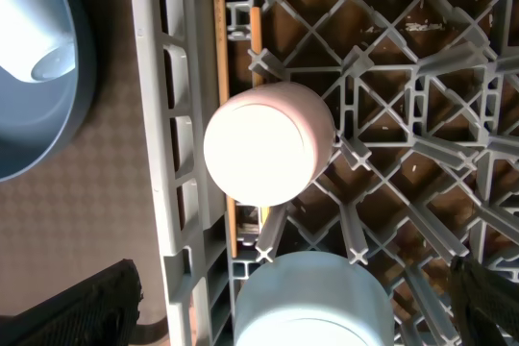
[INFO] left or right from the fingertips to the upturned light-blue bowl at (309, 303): right
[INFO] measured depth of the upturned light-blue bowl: 184 mm
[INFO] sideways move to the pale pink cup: 9 mm to the left
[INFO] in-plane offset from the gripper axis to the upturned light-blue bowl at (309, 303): 13 mm to the right and 76 mm down
